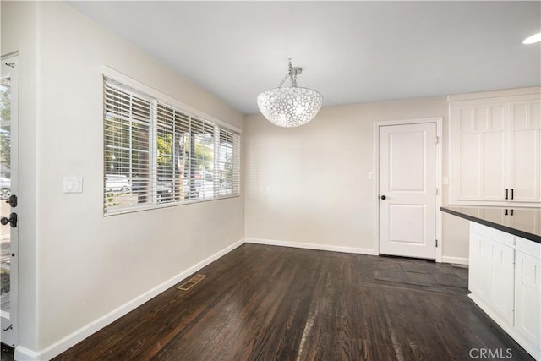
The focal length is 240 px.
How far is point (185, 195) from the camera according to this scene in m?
2.92

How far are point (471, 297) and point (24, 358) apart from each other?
12.2ft

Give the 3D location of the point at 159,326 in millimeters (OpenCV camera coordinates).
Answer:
(-901, 1186, 1938)

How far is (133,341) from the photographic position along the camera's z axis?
5.81ft

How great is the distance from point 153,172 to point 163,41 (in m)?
1.22

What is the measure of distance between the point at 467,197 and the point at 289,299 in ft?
9.60

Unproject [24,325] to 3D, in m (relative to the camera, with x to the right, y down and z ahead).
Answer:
(-1.62, 0.96, 1.58)

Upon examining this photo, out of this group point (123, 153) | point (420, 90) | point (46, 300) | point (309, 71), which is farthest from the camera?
point (420, 90)

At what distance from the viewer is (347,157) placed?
12.7ft

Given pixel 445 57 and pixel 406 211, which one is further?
pixel 406 211

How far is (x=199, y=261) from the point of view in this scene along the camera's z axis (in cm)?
312

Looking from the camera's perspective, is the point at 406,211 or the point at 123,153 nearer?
the point at 123,153

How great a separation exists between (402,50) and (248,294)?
2819 millimetres

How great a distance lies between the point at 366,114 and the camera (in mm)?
3793

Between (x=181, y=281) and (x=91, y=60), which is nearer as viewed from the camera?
(x=91, y=60)

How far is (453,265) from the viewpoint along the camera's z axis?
10.9ft

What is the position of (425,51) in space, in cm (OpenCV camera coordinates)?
(145, -121, 224)

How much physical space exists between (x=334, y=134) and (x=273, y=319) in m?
2.90

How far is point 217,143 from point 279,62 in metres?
1.61

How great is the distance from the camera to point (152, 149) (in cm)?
242

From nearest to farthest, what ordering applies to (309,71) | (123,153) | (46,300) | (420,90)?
(46,300) < (123,153) < (309,71) < (420,90)

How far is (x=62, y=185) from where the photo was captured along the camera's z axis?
5.48 ft

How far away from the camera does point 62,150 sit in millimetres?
1661
